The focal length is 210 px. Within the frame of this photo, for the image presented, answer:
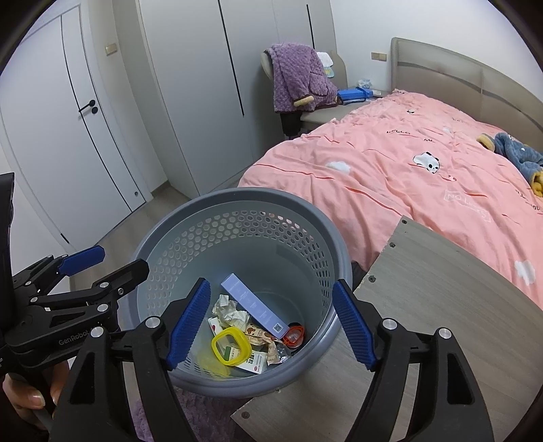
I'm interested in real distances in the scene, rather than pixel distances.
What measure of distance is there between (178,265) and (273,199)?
17.9 centimetres

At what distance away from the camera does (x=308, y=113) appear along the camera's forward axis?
3.688 feet

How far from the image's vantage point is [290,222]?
0.960 feet

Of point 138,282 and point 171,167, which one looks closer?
point 138,282

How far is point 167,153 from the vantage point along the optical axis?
4.120 feet

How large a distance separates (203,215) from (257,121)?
51.97 inches

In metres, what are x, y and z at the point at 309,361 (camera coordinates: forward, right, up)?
(0.137, 0.029, -0.104)

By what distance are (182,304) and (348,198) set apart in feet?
1.323

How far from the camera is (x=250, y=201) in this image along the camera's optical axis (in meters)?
0.304

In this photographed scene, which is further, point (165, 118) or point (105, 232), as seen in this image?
point (105, 232)

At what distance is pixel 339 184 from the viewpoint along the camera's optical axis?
44.9 cm

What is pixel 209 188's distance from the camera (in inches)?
53.85

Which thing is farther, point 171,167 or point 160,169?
point 160,169

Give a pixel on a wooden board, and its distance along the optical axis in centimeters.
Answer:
(441, 306), 15.5 centimeters

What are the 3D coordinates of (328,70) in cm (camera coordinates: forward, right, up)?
(133.0, 47.3, 131.5)

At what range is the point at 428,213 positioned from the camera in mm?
346

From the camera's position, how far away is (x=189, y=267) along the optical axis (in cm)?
32.1

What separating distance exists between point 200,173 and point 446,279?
1.336 meters
